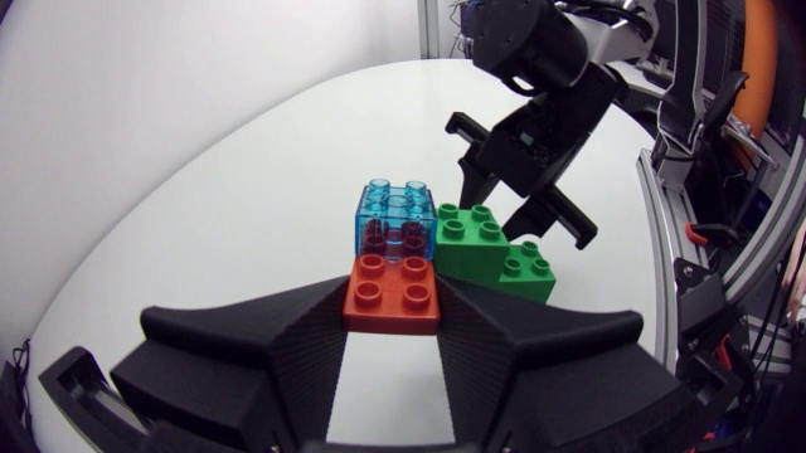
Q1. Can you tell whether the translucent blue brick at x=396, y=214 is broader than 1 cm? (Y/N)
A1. Y.

